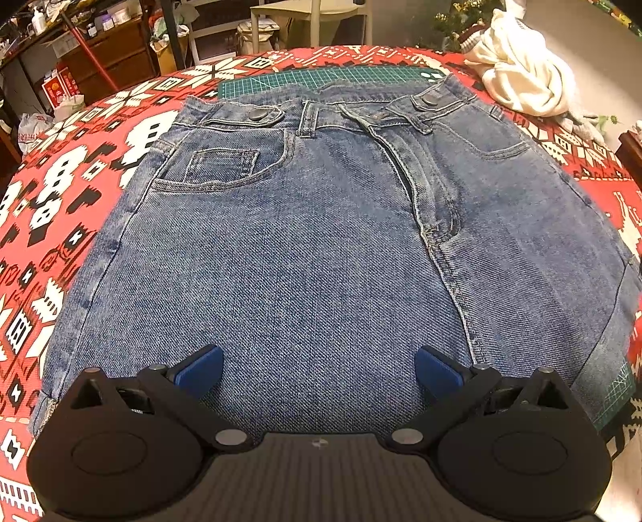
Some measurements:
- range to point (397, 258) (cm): 16.9
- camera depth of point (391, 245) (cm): 17.3
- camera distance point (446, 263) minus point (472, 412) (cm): 9.6
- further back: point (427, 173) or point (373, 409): point (427, 173)
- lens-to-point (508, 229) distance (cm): 17.8
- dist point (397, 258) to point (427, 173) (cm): 7.7
